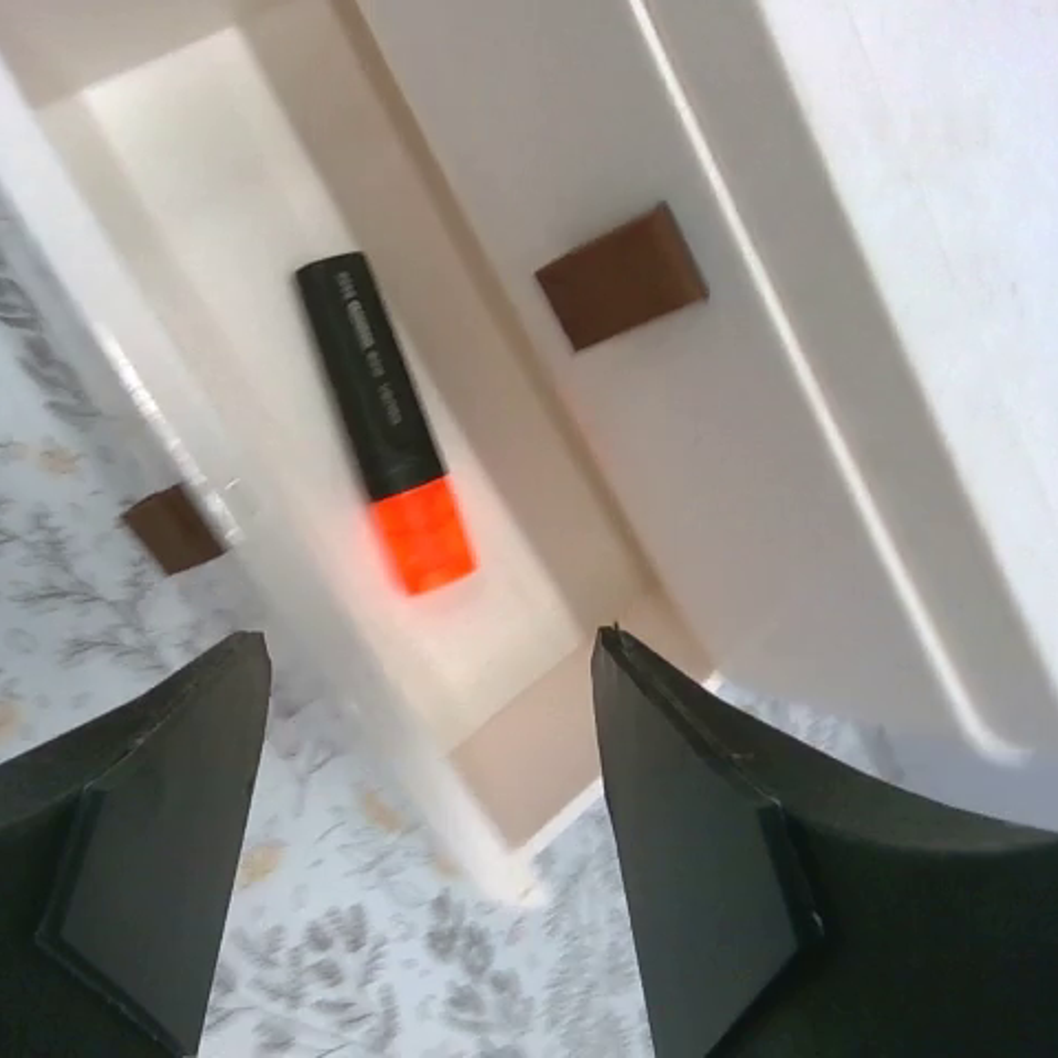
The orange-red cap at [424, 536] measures 2.4 centimetres across.
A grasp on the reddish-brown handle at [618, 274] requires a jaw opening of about 1.9 centimetres.
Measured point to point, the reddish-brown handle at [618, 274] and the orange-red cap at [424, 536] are 11.4 centimetres apart.
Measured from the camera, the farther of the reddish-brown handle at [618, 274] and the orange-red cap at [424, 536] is the orange-red cap.
